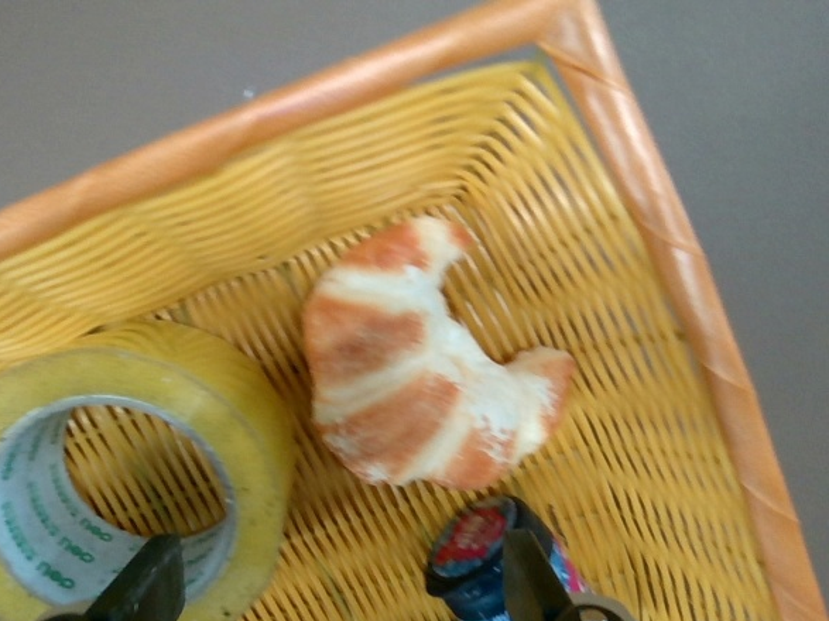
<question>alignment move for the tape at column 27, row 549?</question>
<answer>113 mm to the left, 17 mm down</answer>
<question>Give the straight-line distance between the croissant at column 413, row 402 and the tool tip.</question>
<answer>47 mm</answer>
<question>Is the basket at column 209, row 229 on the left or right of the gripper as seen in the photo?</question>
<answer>Left</answer>
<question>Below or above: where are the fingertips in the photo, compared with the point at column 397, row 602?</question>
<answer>Above</answer>
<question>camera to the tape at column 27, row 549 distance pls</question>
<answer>190 mm</answer>
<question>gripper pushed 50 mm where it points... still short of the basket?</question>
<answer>No</answer>
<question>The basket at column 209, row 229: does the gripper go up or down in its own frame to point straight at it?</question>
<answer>Up</answer>
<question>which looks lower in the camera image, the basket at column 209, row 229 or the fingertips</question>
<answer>The fingertips</answer>
